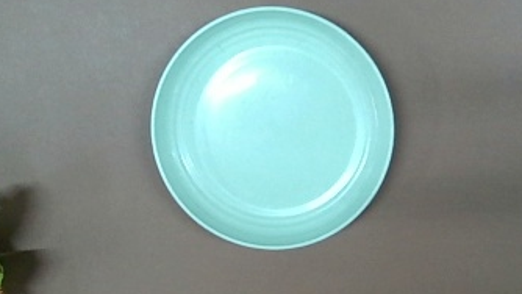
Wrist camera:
* **the mint-green plate observed depth:** 508 mm
* **the mint-green plate est. width:** 198 mm
